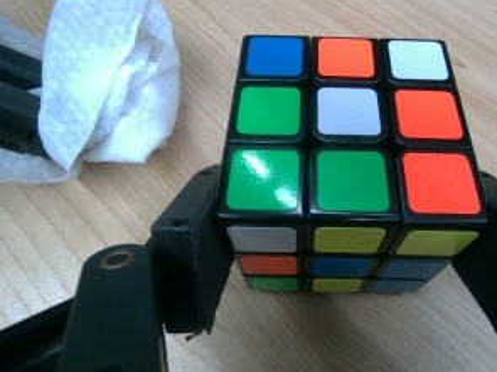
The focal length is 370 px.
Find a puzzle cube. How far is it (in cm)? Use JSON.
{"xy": [351, 212], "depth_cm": 6.5}
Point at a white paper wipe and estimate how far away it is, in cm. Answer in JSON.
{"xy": [110, 58], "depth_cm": 12.1}
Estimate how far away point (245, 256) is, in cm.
8.1
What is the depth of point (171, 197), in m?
0.14
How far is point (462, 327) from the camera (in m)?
0.12
